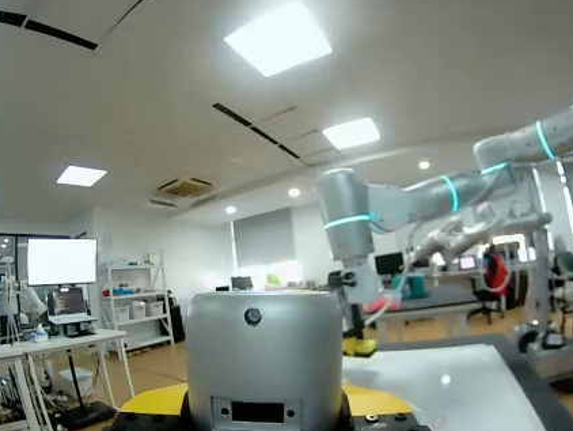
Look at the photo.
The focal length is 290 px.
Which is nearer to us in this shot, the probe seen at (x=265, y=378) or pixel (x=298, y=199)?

the probe seen at (x=265, y=378)

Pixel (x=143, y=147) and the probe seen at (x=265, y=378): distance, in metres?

3.439 m

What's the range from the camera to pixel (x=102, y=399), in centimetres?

185.5 cm

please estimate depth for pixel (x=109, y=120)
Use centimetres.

230.7 cm

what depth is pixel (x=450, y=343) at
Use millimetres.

659 mm

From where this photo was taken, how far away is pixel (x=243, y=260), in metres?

5.793 m

